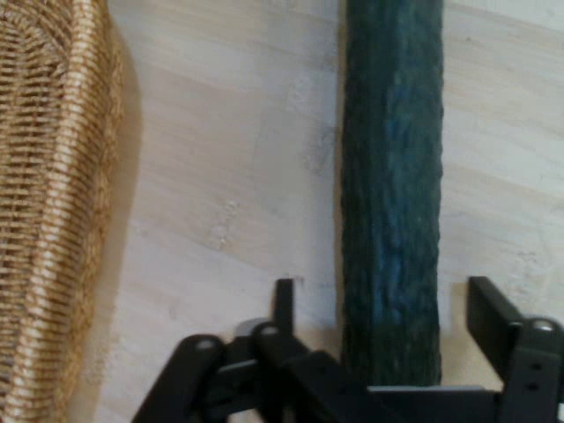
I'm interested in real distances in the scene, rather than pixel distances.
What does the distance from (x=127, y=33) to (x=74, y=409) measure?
0.583 feet

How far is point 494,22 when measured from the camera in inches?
9.27

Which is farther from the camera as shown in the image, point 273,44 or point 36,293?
point 273,44

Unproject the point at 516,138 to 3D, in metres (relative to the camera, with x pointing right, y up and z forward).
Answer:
(0.096, 0.030, 0.221)

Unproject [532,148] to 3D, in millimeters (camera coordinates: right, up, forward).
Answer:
(102, 25, 219)

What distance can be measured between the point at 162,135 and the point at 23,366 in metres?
0.126

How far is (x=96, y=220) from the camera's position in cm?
20.1

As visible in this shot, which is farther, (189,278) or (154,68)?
(154,68)

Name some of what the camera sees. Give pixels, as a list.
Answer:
- cucumber (392, 132)

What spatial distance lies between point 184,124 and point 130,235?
0.187ft

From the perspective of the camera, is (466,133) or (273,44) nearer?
(466,133)

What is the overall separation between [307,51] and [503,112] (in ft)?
0.296

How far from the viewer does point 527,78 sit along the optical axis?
0.743ft

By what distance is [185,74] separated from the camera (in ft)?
0.841

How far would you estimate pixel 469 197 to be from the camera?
0.714 ft

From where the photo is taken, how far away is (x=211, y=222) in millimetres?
234

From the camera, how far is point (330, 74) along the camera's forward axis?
0.243 metres

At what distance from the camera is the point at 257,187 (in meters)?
0.235
